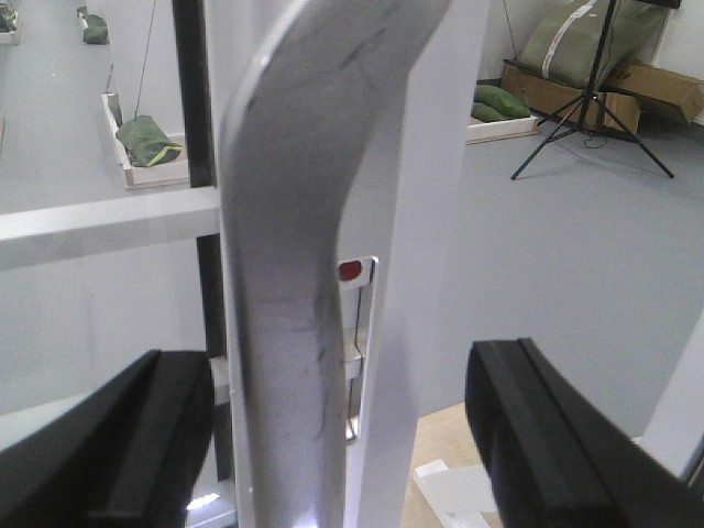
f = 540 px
How far from the camera would you say point (702, 391) is? Roughly 46.6 centimeters from the viewpoint.
Next: depth of point (614, 387) minus depth of point (439, 130). 111.4 centimeters more distance.
Length of the straight line joining point (112, 484) and point (439, 130)? That's roughly 18.5 centimeters.
Along the viewing direction, how far away is point (634, 334)? It's about 151.7 centimeters away.
the depth at point (499, 232)? Estimated at 200.9 centimeters.
From where this photo was taken, how far away is point (200, 365)? 10.4 centimeters.
